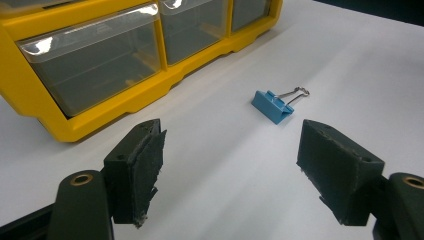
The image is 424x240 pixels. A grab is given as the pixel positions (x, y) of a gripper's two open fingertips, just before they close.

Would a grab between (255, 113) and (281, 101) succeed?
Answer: Yes

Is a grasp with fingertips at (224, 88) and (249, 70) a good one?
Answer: No

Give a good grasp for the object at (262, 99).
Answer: [[244, 94], [298, 127]]

